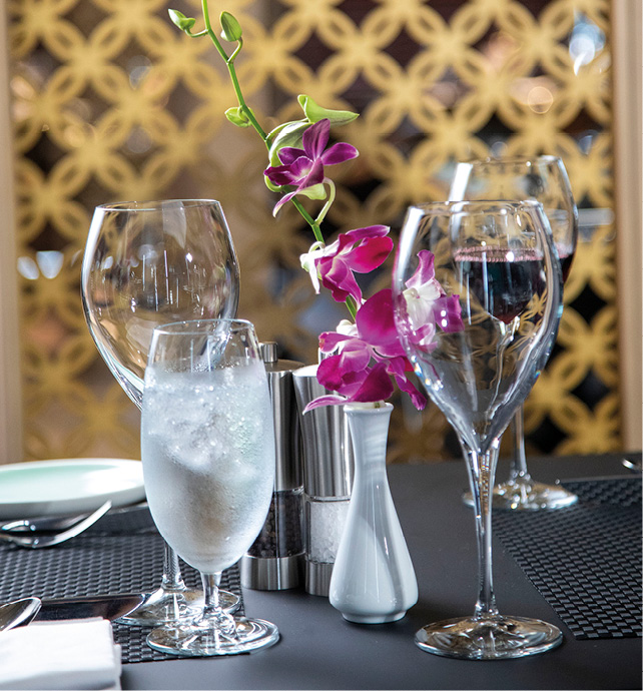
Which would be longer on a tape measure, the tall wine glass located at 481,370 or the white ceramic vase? the tall wine glass
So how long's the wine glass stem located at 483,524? 7.9 cm
